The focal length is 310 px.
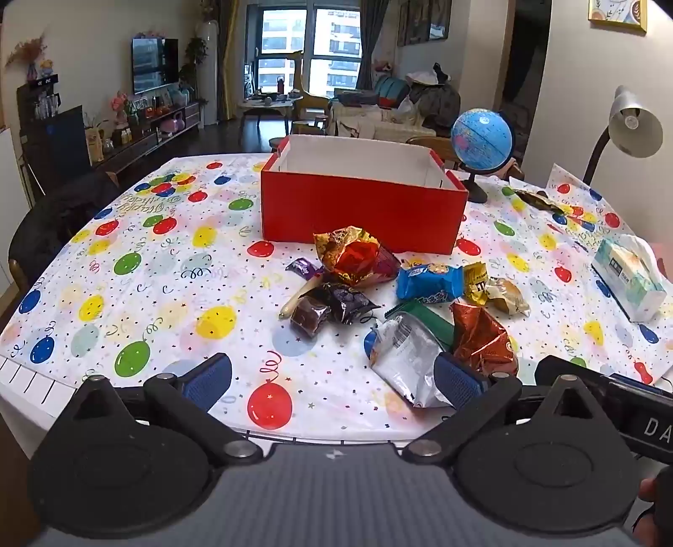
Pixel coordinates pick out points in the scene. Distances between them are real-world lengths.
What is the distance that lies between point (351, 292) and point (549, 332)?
268 mm

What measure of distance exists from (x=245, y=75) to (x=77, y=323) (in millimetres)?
5076

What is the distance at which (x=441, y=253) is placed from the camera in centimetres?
44.9

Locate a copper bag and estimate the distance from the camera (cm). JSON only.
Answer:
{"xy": [483, 341], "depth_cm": 25.3}

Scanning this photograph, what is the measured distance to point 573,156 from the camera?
33.38 inches

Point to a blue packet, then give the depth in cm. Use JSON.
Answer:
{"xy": [428, 282], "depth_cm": 34.9}

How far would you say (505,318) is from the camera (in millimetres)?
351

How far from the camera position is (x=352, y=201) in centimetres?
39.6

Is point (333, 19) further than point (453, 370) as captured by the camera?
Yes

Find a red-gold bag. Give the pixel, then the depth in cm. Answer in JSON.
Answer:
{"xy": [358, 256], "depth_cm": 33.1}

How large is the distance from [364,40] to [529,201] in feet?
14.869

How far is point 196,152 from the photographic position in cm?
301.4

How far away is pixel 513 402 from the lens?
0.078 metres

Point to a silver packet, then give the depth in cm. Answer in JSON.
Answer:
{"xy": [403, 358], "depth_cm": 28.2}

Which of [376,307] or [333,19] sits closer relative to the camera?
[376,307]

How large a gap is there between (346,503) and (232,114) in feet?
16.912

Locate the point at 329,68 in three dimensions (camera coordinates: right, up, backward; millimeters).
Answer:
(-55, 3307, -4118)

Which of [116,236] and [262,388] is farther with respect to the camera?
[116,236]

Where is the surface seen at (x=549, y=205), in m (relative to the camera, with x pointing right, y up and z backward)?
(0.552, 0.190, -0.646)

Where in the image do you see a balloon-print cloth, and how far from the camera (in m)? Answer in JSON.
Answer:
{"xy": [168, 274], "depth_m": 0.372}

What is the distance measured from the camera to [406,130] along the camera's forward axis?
1.940 m

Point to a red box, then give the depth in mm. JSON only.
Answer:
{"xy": [361, 210], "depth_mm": 404}

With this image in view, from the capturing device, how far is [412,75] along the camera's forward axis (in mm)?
1948
